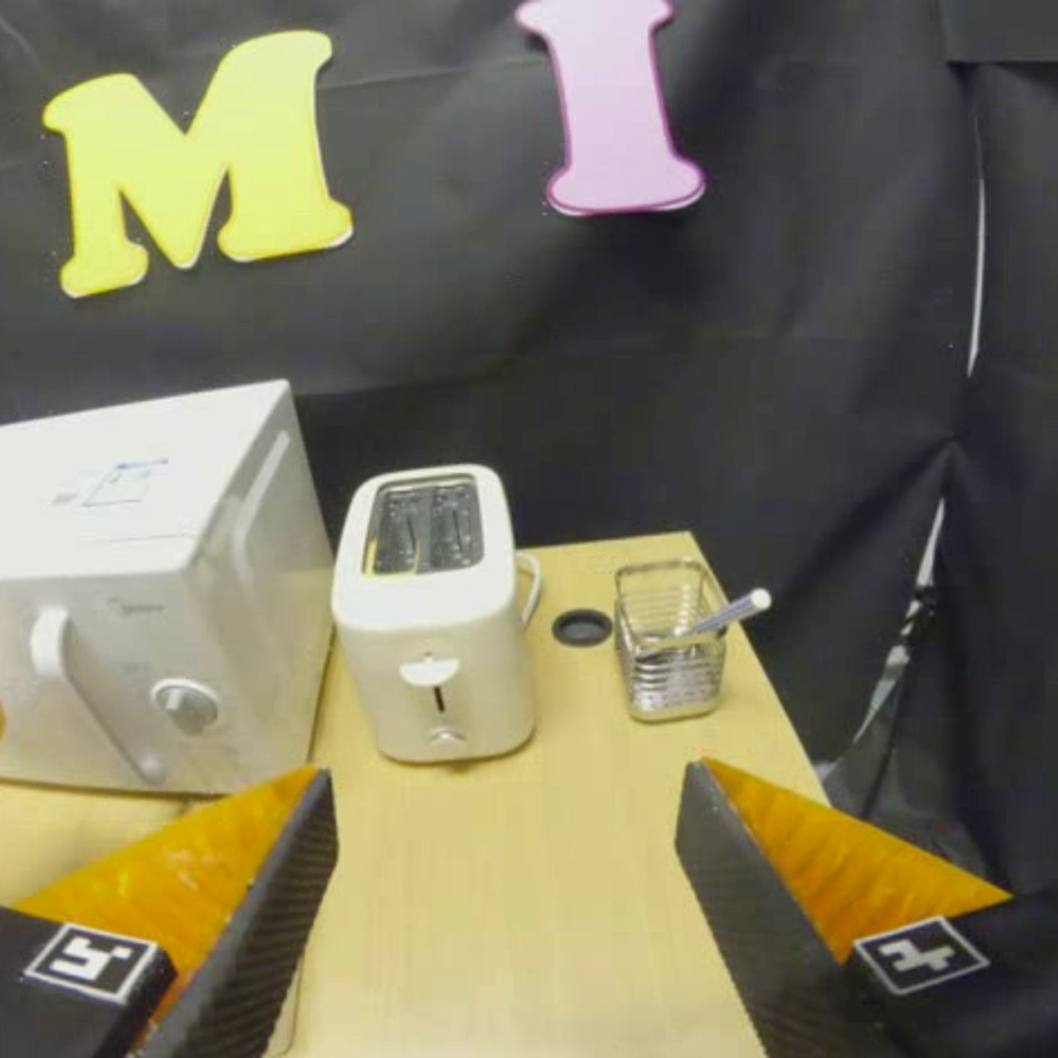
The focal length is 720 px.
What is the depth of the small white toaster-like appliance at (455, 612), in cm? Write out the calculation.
Actual size ≈ 11.7 cm
Edge pixels: (337, 627), (519, 605)
Apparent size = √((519 − 337)² + (627 − 605)²) = 183 px
Depth = focal length × actual size / apparent size = 720 × 11.7 / 183 = 46.0 cm
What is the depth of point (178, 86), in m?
0.626
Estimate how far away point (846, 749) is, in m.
1.110
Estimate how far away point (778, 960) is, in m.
0.077
